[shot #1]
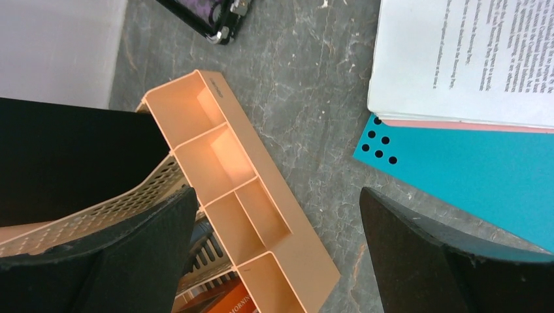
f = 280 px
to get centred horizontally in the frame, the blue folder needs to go left.
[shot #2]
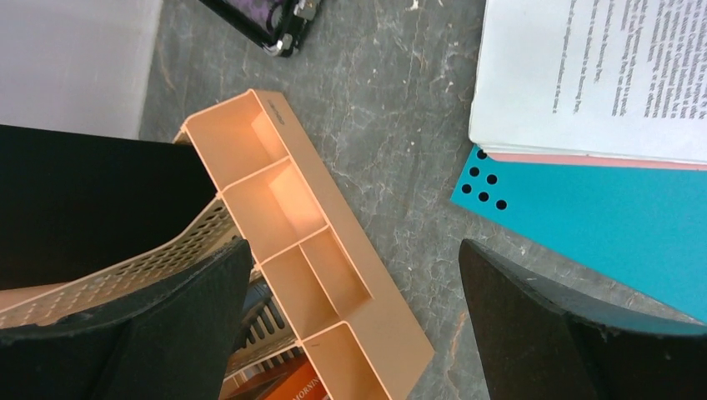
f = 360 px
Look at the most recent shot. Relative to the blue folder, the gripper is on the left.
